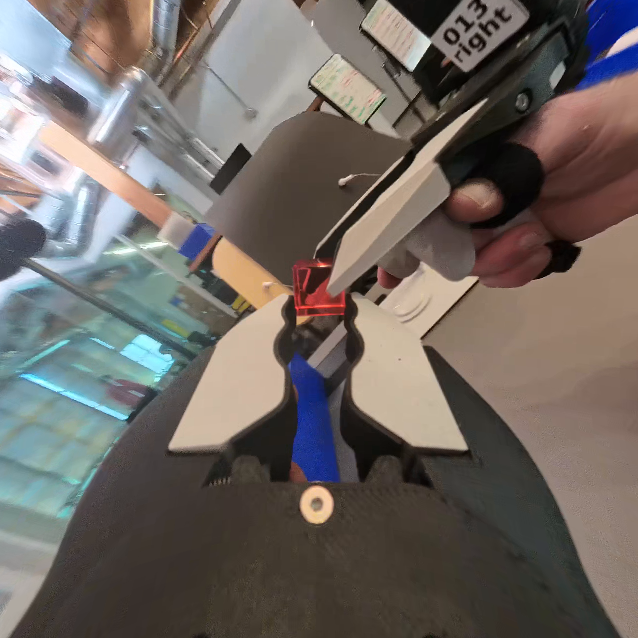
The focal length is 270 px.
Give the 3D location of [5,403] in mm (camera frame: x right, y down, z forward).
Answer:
(-5204, 1402, 4438)

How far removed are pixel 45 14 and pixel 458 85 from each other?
3.396 metres

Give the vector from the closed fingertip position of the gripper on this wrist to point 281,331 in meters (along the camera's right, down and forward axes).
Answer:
(-0.015, 0.015, -0.043)

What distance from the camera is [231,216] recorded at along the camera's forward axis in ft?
1.664

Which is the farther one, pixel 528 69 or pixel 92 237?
pixel 92 237

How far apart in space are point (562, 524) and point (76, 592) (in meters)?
0.083

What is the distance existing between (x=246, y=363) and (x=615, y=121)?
18.2cm

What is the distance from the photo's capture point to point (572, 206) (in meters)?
0.144

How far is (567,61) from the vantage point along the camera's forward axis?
132 mm

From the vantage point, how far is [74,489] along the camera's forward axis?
4.052 metres

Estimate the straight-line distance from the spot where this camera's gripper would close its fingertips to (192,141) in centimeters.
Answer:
455.9

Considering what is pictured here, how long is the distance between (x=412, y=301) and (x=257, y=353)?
1.386ft

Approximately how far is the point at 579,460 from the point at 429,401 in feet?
0.743

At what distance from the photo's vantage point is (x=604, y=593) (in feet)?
0.526

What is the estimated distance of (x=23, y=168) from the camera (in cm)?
223.2

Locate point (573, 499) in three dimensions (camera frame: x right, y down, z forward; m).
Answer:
(0.183, 0.130, 0.193)

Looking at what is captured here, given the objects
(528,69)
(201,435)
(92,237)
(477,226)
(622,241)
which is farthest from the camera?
(92,237)

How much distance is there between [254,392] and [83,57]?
4.331 metres

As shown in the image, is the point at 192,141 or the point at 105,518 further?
the point at 192,141

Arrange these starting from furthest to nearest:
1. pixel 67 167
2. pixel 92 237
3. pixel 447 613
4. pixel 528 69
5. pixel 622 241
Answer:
pixel 92 237
pixel 67 167
pixel 622 241
pixel 528 69
pixel 447 613

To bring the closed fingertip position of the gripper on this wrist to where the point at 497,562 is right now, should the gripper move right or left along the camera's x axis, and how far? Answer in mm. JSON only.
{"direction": "right", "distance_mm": 28}

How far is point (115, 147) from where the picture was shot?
8.123ft

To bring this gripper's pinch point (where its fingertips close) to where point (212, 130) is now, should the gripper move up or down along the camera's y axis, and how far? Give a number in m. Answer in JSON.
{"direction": "up", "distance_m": 2.680}

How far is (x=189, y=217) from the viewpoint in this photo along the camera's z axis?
1.559 metres

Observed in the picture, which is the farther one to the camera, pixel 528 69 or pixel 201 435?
pixel 528 69

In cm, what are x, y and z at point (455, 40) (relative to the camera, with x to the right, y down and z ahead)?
(7.6, -15.6, 14.9)

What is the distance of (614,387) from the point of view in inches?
8.33
